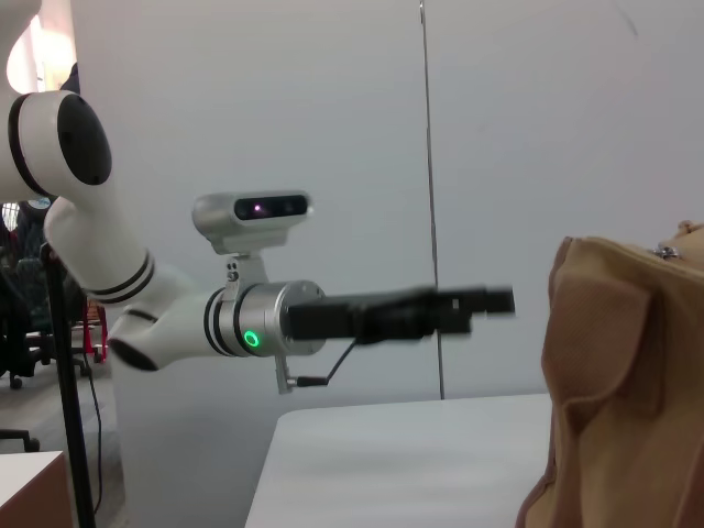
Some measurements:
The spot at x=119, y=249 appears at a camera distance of 0.536 m.
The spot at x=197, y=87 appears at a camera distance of 0.766 m.
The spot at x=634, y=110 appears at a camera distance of 0.767 m.
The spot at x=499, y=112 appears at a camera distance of 0.767 m.
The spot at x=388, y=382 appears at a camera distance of 0.819 m.
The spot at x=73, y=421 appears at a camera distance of 1.663 m.
